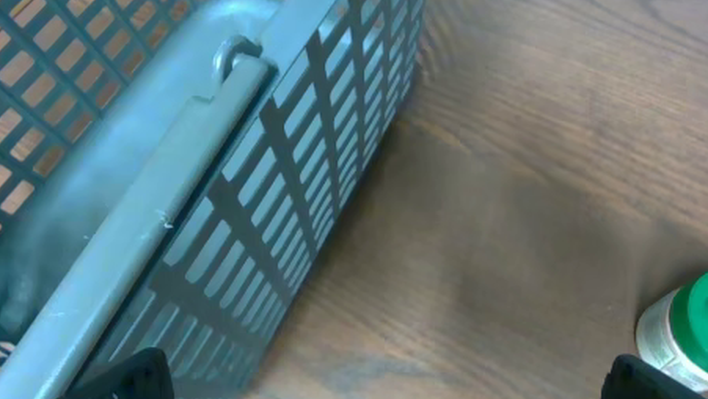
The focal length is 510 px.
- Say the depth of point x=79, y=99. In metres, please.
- Approximately 0.43 m.
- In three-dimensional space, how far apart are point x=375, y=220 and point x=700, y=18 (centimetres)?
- approx 39 cm
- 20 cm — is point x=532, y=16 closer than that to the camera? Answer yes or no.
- no
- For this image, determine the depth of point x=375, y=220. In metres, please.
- About 0.43 m.
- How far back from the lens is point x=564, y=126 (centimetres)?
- Estimated at 45 cm.
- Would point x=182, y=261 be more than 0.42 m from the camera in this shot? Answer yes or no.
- no
